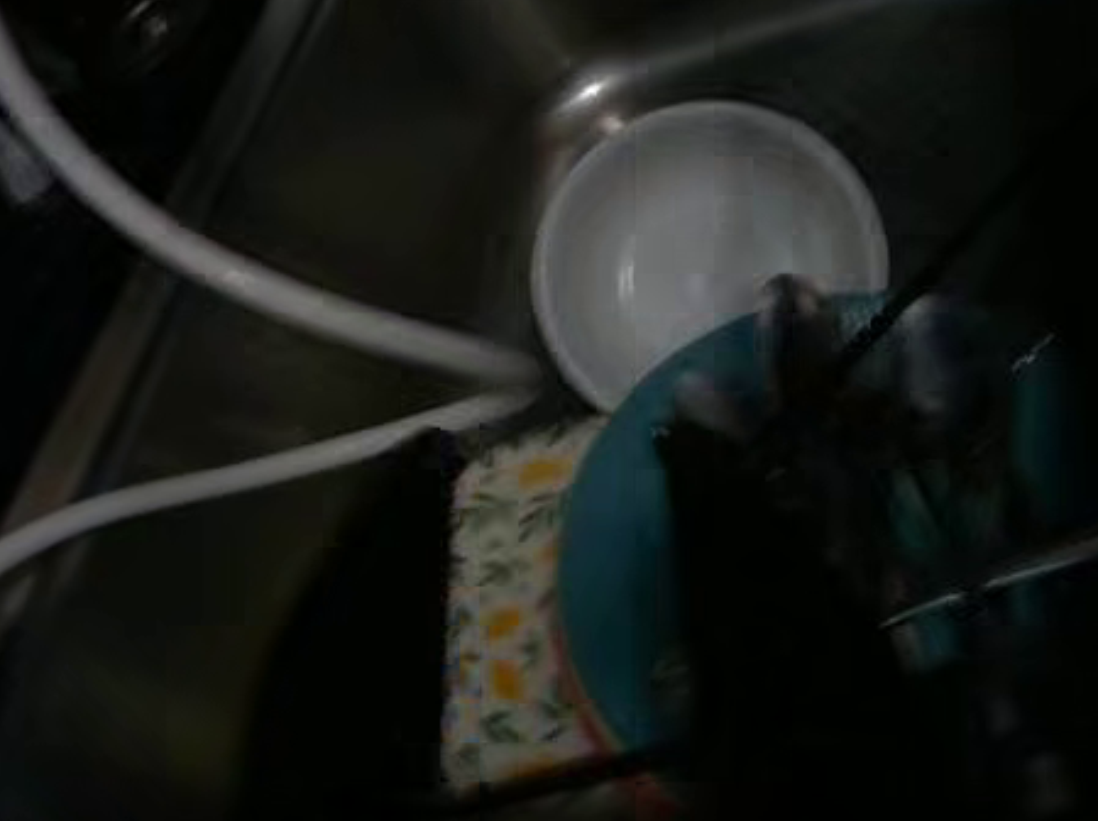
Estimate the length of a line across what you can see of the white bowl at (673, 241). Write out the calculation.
Actual size ≈ 14.8 cm
Opposite edges: (533, 303), (851, 163)
Size in pixels = sqrt((851 - 533)^2 + (303 - 163)^2) = 347 px
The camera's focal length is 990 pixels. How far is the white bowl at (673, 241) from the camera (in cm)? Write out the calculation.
Depth = focal length * actual size / size in pixels = 990 * 14.8 / 347 = 42.2 cm
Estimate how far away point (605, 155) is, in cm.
45.0
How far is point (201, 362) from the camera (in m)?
0.385
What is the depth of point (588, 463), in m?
0.415
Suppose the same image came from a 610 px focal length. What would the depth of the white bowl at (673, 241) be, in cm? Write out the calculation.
Depth = focal length * actual size / size in pixels = 610 * 14.8 / 347 = 26.0 cm
